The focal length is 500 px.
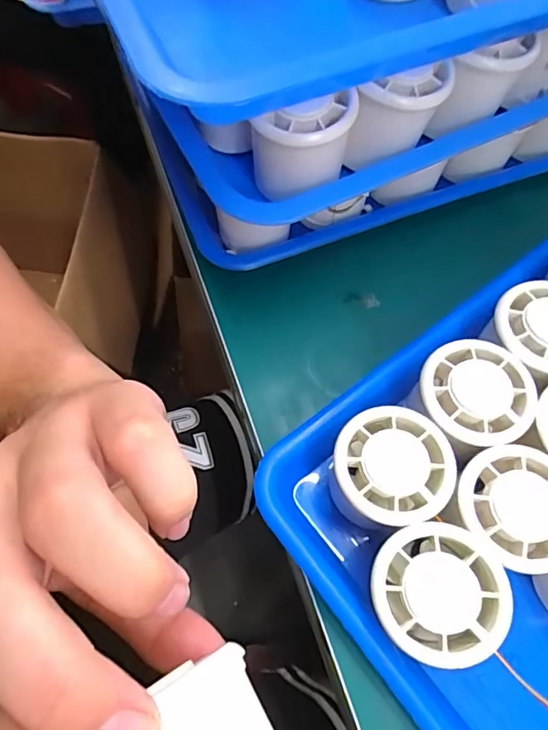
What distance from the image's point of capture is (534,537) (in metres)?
0.237

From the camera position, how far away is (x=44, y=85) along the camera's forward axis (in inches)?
43.95

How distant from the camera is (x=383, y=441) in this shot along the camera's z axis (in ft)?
0.829

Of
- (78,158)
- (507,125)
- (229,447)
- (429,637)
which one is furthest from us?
(78,158)

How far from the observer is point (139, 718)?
106 mm

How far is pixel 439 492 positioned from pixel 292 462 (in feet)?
0.261

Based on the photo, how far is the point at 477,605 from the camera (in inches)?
8.73

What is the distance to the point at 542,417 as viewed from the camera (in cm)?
26.3

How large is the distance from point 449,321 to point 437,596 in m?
0.162

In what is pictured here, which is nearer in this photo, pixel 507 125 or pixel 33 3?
pixel 507 125

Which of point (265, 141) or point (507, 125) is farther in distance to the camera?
point (507, 125)

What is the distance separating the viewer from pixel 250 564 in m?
0.575

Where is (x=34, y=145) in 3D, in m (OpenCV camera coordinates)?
(-0.401, -0.365, 0.818)

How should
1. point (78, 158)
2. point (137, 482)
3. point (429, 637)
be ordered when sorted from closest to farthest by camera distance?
1. point (137, 482)
2. point (429, 637)
3. point (78, 158)

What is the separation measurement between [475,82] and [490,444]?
199mm

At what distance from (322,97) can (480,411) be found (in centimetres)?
17.6

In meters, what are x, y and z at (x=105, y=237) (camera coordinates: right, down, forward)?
(-0.299, -0.223, 0.873)

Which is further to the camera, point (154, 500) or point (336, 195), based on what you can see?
point (336, 195)

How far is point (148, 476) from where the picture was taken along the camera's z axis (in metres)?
0.130

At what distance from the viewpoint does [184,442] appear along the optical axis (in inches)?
19.65

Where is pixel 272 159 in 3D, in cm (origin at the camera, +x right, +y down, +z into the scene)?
(-0.2, -11.2, 27.5)

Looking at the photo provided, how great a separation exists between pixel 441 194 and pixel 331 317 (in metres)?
0.116
